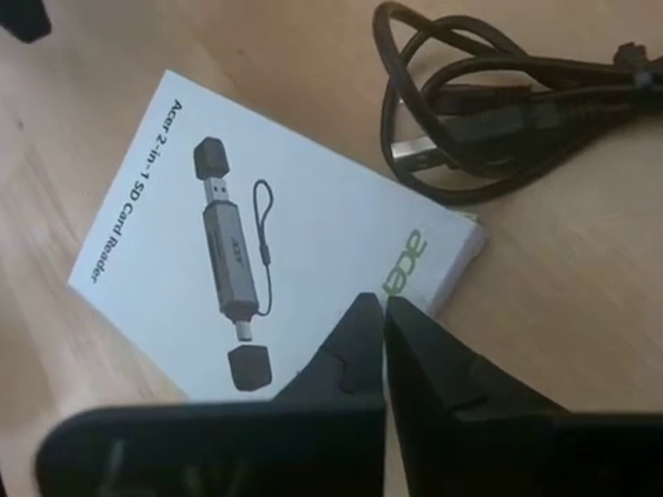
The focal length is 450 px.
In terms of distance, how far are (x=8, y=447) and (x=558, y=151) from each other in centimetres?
24.5

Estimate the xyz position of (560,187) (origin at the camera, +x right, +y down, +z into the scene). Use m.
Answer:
(0.058, -0.016, 0.111)

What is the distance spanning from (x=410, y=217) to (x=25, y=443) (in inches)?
7.70

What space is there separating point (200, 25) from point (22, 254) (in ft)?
0.457

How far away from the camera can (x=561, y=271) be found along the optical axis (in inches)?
4.24

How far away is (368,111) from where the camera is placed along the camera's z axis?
0.142 metres

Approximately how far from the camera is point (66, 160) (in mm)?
214

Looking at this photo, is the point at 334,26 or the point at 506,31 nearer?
the point at 506,31

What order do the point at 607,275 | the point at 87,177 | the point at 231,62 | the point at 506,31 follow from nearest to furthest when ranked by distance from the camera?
the point at 607,275
the point at 506,31
the point at 231,62
the point at 87,177

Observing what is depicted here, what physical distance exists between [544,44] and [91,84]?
0.635ft

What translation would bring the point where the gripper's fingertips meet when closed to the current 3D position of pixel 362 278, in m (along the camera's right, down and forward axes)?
(-0.008, -0.011, 0.007)

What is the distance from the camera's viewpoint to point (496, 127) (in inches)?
4.18

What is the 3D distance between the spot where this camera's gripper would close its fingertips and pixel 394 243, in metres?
0.020

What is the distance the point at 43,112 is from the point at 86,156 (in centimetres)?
4.6

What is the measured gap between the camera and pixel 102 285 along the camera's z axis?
0.510ft

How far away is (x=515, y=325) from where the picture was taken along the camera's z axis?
0.363ft

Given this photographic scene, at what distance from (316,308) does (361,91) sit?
2.85 inches

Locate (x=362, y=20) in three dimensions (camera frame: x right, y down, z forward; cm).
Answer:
(1.1, -7.7, 15.0)

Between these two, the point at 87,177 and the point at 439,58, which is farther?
the point at 87,177

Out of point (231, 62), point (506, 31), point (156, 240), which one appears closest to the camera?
point (506, 31)

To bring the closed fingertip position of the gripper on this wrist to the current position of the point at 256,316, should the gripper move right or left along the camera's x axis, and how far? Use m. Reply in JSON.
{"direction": "left", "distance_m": 0.037}

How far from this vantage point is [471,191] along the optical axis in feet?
0.388

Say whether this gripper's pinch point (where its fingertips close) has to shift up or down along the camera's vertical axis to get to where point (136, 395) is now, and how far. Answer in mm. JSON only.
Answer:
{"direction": "down", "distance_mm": 36}

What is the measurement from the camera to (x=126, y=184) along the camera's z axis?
15.5 centimetres

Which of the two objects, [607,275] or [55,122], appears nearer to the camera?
[607,275]

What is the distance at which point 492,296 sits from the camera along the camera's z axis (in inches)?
4.51

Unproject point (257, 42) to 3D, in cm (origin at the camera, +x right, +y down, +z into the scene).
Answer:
(-2.8, -7.8, 17.1)
